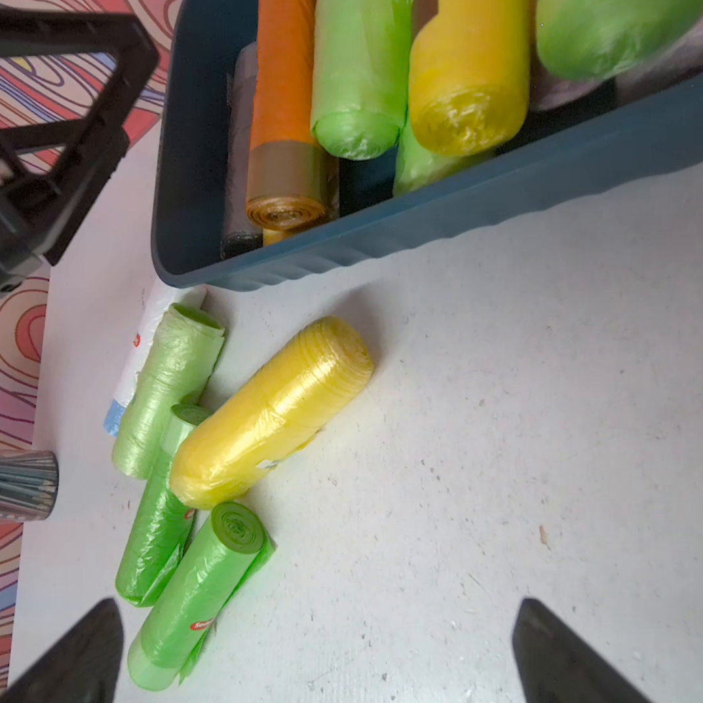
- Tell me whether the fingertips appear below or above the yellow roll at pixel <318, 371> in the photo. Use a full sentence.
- In the photo, the fingertips are below the yellow roll at pixel <318, 371>.
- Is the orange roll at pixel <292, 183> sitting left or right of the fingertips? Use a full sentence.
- For alignment with the orange roll at pixel <292, 183>, the direction of travel is left.
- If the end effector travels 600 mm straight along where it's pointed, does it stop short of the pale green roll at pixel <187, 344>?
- nope
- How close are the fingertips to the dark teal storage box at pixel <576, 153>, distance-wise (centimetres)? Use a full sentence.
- From the end effector fingertips to the dark teal storage box at pixel <576, 153> it is 15.6 cm.
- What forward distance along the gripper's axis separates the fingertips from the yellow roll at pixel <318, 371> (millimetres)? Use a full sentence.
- Moving straight along its axis, the tool tip reaches the level of the yellow roll at pixel <318, 371> after 160 mm.
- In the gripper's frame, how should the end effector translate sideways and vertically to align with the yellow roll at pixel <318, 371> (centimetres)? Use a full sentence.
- The in-plane displacement from the gripper axis to the yellow roll at pixel <318, 371> amounts to 0.1 cm to the left and 2.2 cm down.
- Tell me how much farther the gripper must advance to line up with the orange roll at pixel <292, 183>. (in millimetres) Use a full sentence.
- Counting only the direction the gripper points, the orange roll at pixel <292, 183> is ahead of the jaw tips by 196 mm.
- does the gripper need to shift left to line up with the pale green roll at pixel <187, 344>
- yep
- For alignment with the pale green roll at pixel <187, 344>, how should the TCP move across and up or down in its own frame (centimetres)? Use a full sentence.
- In the gripper's frame, pointing the fingers straight at the pale green roll at pixel <187, 344> calls for a shift of 10.4 cm to the left and 4.8 cm down.
